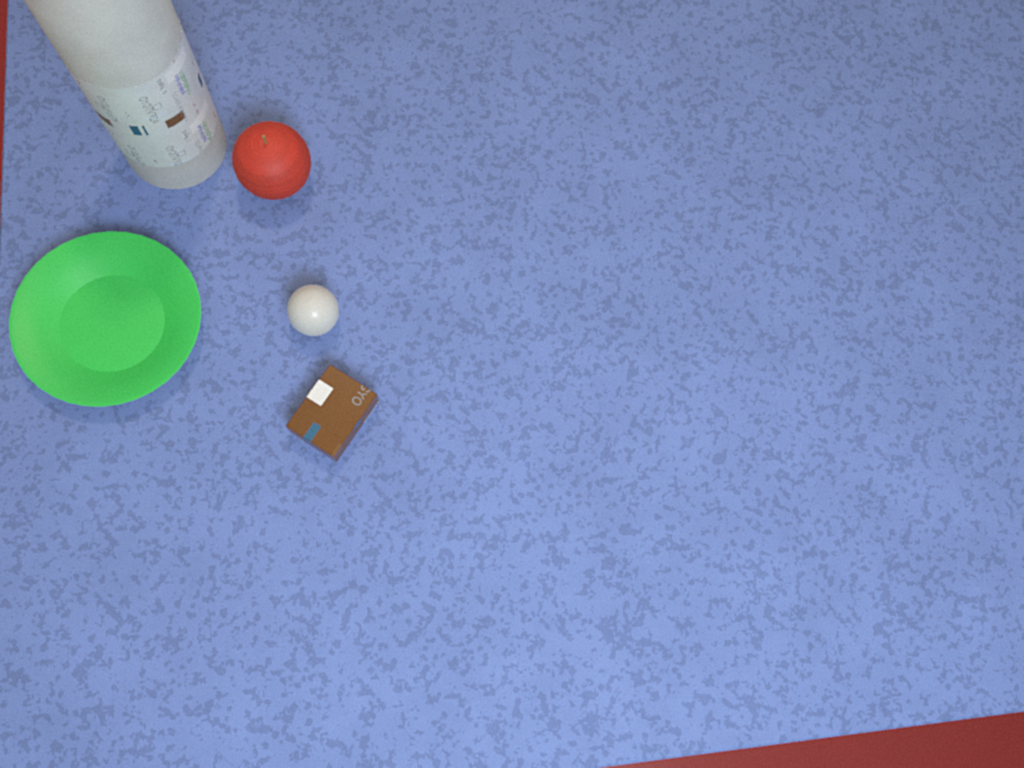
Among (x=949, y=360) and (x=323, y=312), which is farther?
(x=949, y=360)

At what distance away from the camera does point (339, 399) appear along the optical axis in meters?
0.75

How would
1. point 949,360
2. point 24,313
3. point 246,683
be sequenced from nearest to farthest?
point 246,683 → point 24,313 → point 949,360

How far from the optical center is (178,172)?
0.79 m

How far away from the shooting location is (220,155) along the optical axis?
0.82m

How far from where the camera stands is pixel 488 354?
2.614ft

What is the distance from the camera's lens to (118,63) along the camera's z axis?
0.64 meters

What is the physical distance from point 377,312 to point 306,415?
11.4cm

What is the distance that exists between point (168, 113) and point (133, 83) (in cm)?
5.0

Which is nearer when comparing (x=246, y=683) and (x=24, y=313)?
(x=246, y=683)

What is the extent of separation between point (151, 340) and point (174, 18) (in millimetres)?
258

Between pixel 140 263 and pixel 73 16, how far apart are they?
0.24m

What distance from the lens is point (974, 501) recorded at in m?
0.80

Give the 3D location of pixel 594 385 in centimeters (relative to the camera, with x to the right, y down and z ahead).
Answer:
(7.1, 0.1, 79.7)

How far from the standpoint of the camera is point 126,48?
0.63 meters

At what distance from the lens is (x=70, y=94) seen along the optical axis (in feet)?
2.72

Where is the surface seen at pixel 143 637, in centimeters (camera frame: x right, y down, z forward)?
(-28.5, 19.6, 71.4)
